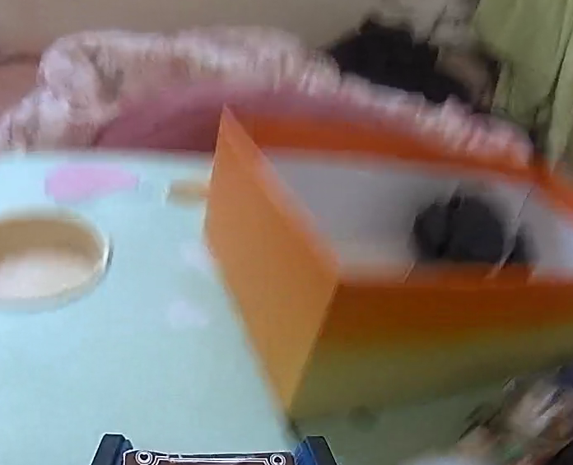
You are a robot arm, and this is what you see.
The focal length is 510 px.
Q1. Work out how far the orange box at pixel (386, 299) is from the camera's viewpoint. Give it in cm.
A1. 13.6 cm

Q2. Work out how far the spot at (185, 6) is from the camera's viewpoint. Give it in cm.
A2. 121.9 cm

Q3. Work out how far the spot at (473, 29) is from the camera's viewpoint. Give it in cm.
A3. 119.7 cm

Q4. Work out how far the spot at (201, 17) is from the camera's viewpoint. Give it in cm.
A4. 124.6 cm

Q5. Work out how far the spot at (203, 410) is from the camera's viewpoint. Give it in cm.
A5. 16.3 cm

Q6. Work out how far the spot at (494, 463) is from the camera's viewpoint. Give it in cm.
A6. 14.3 cm

